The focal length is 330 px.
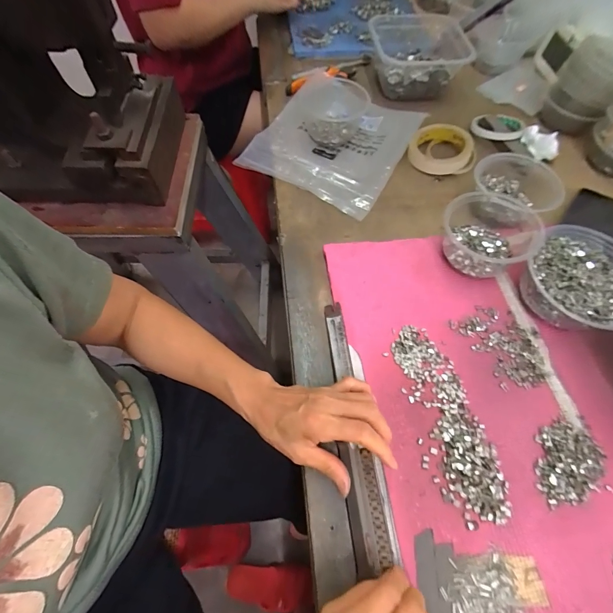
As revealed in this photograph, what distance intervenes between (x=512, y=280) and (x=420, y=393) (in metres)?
0.20

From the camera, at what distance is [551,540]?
0.993 feet

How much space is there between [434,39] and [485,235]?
49.1 centimetres

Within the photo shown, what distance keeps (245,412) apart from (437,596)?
231mm

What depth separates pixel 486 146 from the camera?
1.906 ft

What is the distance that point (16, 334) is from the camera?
21.1 cm

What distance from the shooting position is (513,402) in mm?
362

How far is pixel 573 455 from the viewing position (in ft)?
1.06

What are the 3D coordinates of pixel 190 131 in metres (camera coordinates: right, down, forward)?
(-0.222, -0.335, 0.633)

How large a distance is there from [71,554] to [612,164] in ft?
2.77

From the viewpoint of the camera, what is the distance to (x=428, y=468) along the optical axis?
329 millimetres

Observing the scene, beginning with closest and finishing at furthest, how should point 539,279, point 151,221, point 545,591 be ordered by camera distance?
point 545,591, point 539,279, point 151,221

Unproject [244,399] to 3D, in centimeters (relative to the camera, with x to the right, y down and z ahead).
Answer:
(-6.3, 9.5, 33.8)

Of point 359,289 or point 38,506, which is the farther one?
point 359,289

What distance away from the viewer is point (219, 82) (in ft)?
2.77

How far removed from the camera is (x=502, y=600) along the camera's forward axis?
28.2 cm

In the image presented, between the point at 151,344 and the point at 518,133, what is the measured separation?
650 mm

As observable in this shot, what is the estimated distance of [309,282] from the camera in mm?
442

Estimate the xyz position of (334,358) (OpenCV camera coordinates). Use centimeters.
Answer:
(3.2, 6.0, 37.9)

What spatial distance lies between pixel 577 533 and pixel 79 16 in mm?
767

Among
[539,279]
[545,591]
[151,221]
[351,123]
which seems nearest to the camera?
[545,591]

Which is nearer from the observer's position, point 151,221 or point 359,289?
point 359,289

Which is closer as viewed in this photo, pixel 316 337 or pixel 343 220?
pixel 316 337
